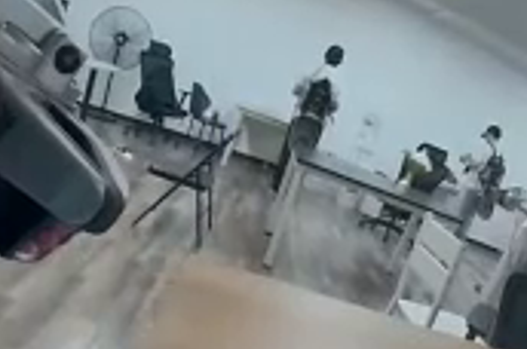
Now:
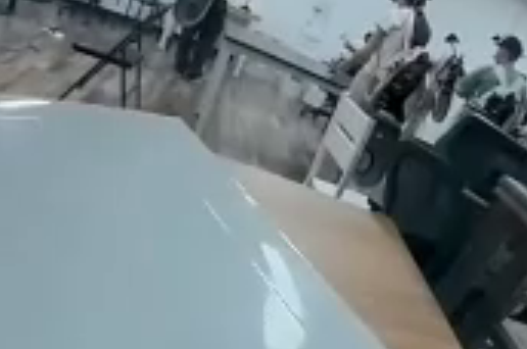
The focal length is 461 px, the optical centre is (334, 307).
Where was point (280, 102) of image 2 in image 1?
[338, 213]
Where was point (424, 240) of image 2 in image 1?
out of view
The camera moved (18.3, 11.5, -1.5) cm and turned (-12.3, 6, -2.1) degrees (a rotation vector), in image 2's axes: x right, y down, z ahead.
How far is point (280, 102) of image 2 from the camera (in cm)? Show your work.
In image 1: (338, 213)
Lens distortion: too large to triangulate
Estimated depth: about 495.5 cm
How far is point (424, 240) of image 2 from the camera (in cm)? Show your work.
In image 1: out of view, so can't triangulate
Estimated depth: about 119.9 cm
